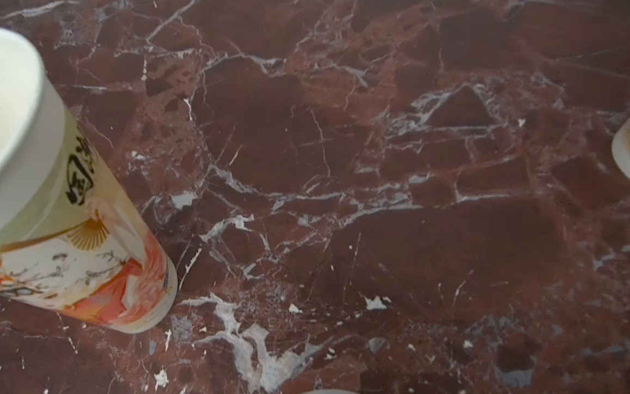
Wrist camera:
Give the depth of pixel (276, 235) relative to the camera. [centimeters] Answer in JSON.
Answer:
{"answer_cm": 26.4}
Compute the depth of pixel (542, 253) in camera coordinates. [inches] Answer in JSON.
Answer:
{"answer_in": 10.2}
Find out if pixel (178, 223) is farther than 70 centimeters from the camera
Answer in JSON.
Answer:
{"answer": false}
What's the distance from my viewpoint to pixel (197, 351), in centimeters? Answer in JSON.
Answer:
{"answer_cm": 22.5}
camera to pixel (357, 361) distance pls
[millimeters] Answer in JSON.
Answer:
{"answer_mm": 226}
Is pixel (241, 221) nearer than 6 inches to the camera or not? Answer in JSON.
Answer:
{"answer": false}
